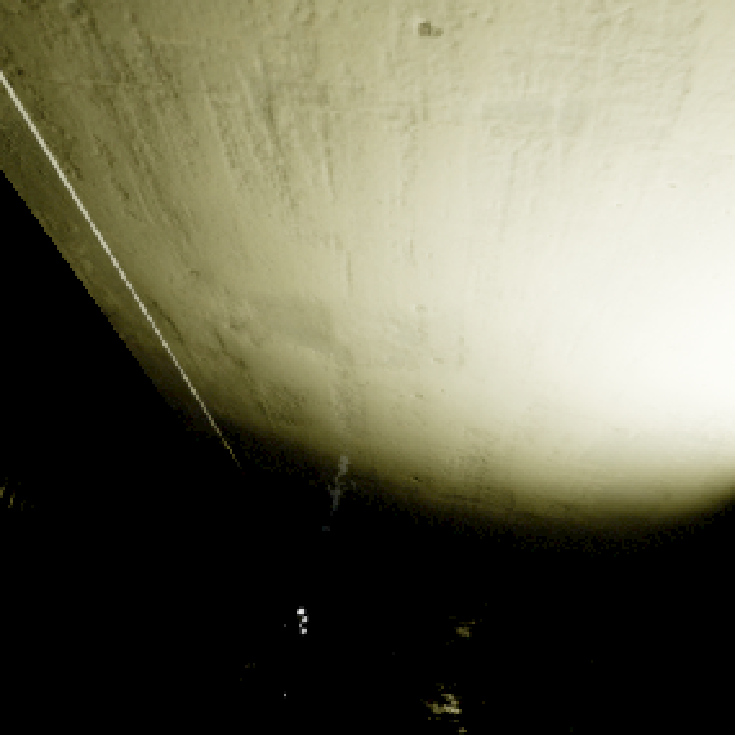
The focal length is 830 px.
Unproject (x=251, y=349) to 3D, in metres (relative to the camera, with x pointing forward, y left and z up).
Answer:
(4.38, 0.62, 0.09)

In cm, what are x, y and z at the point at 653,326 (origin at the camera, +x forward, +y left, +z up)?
(334, -113, 16)

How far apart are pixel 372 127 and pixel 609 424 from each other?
7.58ft

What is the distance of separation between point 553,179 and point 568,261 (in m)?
0.47

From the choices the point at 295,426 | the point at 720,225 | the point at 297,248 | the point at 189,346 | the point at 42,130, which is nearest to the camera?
the point at 720,225

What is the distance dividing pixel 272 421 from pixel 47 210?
227 centimetres

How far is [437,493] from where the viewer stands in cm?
605

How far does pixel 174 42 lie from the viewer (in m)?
2.47

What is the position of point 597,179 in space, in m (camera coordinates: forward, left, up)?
(2.63, -0.71, 0.58)

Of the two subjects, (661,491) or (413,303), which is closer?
(413,303)

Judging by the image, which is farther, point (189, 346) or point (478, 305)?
point (189, 346)

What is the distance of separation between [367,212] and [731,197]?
3.93 feet

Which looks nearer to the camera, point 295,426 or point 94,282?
point 94,282

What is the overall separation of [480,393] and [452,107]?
2.03 metres

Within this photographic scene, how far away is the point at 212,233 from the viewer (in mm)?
3396

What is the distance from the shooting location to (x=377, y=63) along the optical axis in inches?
93.7

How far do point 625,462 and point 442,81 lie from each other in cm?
297

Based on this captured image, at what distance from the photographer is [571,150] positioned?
2542 mm

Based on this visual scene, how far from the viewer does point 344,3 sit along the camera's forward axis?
2.22m

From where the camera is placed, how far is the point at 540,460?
497cm

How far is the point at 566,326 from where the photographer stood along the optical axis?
3482 millimetres

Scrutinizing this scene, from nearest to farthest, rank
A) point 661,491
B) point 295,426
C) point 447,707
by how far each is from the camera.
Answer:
1. point 661,491
2. point 295,426
3. point 447,707

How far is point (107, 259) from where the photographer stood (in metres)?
3.77
